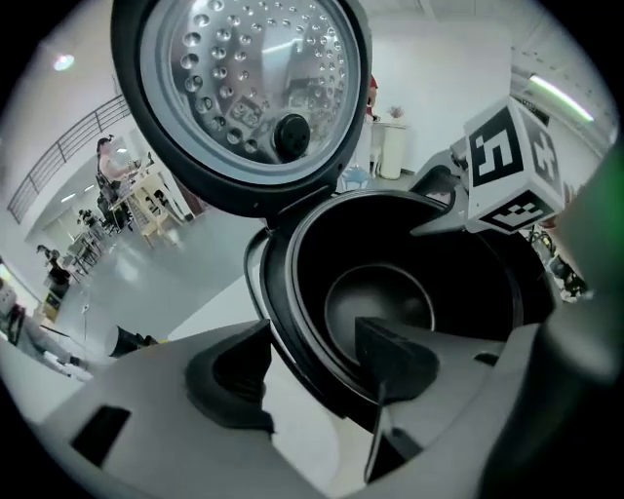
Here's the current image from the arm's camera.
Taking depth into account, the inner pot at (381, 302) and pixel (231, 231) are 59.6 in apart.
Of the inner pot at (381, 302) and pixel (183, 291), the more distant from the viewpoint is pixel (183, 291).
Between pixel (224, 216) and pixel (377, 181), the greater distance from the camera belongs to pixel (377, 181).
